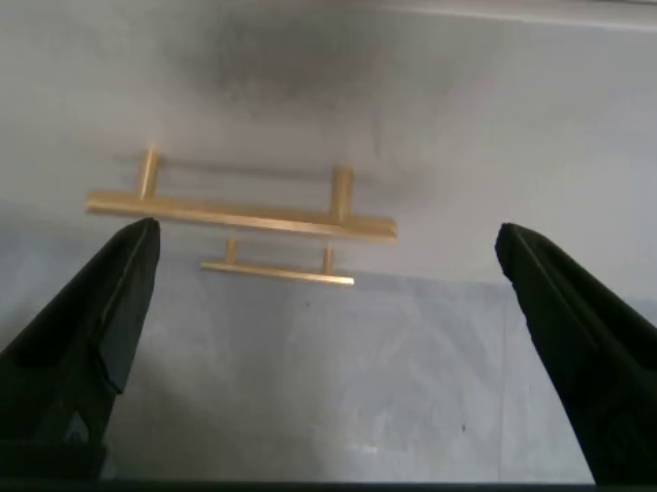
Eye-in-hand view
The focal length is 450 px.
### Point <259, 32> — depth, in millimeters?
130 mm.

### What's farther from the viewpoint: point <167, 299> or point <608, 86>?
Point <167, 299>.

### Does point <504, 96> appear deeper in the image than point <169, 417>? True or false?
False.

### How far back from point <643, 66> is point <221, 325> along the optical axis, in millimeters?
489 mm.

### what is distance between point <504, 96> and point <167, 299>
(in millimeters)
570 mm.

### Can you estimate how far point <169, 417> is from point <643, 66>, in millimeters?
627 mm.

